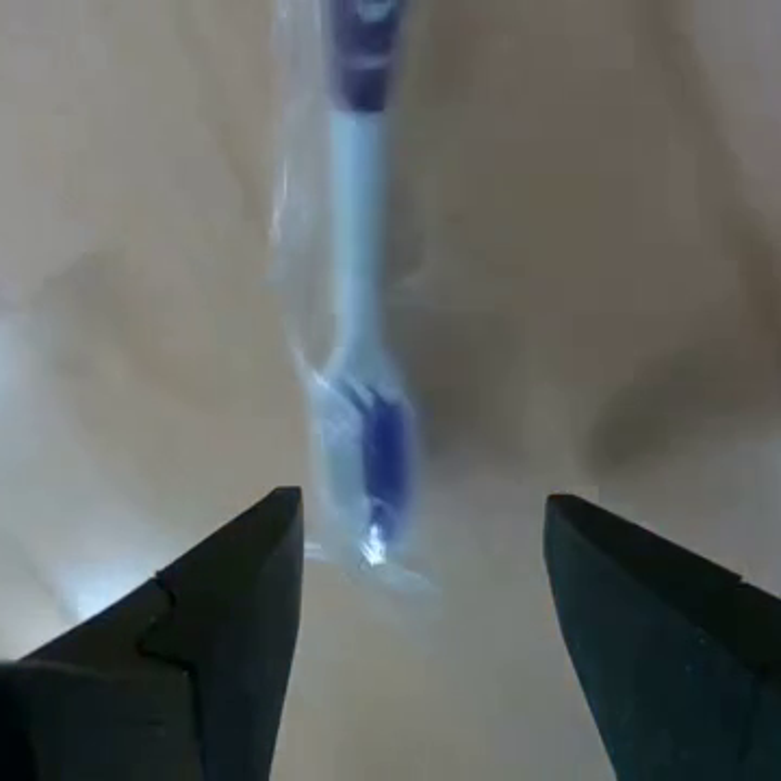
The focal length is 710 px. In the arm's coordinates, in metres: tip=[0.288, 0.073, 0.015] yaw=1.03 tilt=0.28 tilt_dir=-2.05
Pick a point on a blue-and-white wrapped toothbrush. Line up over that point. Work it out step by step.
Blue-and-white wrapped toothbrush: pixel (361, 326)
Where the gripper would land: (438, 489)
Offset right in the image ≈ -0.012 m
Offset up in the image ≈ 0.028 m
Image right, in the arm's axes = (cos(yaw), sin(yaw)) = (cos(1.03), sin(1.03)) = (0.515, 0.857)
Image up, in the arm's axes = (-sin(yaw), cos(yaw)) = (-0.857, 0.515)
Move = offset right × image right + offset up × image up = -0.012 × (0.515, 0.857) + 0.028 × (-0.857, 0.515) = (-0.030, 0.004) m
Goal = tip + move = (0.288, 0.073) + (-0.030, 0.004) = (0.258, 0.077) m
Distance to move = √((-0.030)² + 0.004²) = 0.030 m
Lined up to begin with (within 0.02 m)? 0.030 ≥ 0.02, so no
